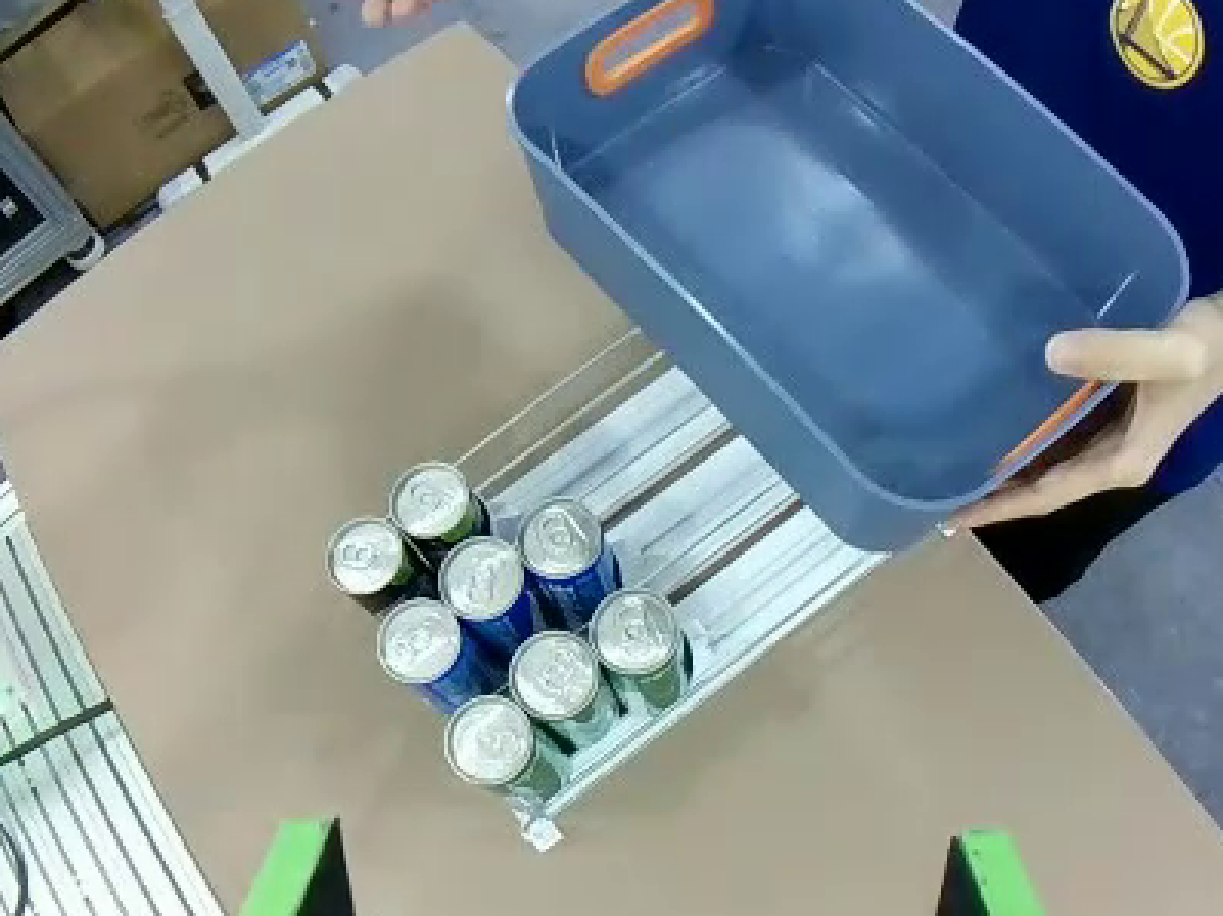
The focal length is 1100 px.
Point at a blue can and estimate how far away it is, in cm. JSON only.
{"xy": [562, 546], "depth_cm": 65.2}
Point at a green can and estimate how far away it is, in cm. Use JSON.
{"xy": [639, 638], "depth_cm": 62.8}
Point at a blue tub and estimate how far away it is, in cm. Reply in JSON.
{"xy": [807, 188], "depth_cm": 59.4}
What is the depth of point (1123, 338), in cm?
42.9
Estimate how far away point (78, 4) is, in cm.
184.3
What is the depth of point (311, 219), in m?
0.93
